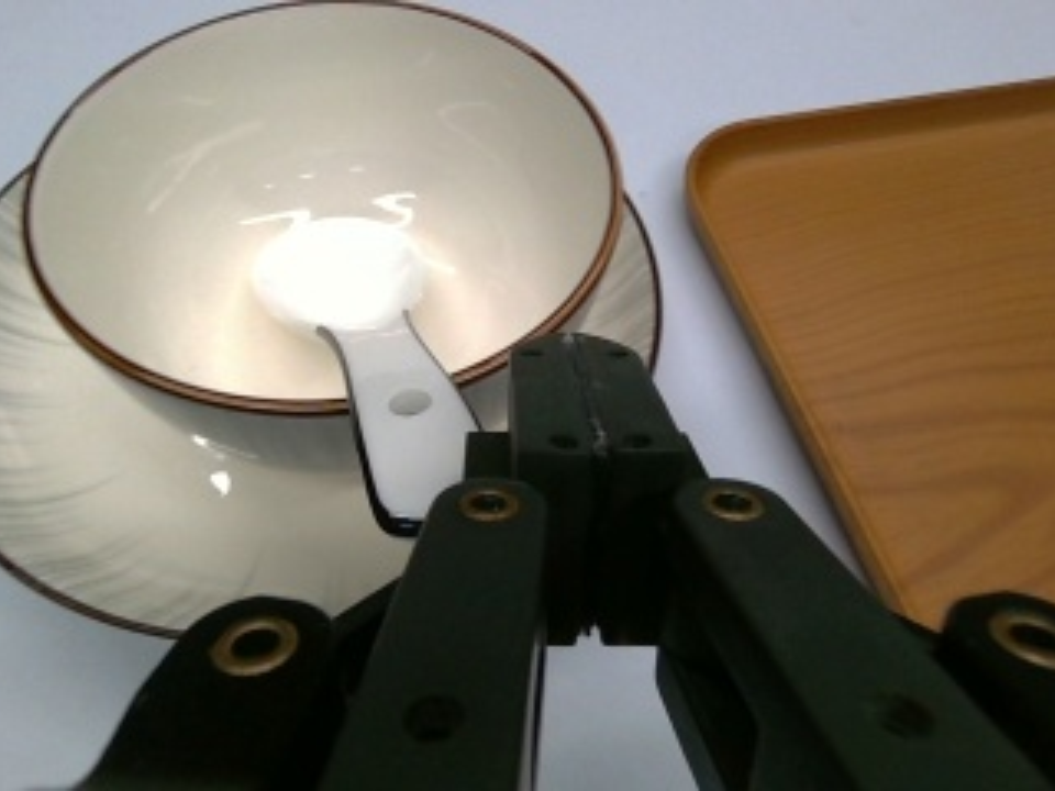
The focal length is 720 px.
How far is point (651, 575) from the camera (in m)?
0.085
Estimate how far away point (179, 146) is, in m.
0.164
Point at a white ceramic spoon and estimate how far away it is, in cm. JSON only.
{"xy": [397, 383], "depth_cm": 11.9}
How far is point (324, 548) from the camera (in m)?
0.166
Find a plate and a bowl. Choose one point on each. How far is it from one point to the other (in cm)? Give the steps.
Plate: pixel (153, 512), depth ≈ 16.8 cm
Bowl: pixel (377, 113), depth ≈ 17.9 cm
Gap across the image ≈ 11.1 cm
Depth gap = 17.9 - 16.8 = 1.1 cm
Total distance = √(gap across the image² + depth gap²) = √(11.1² + 1.1²) = 11.2 cm
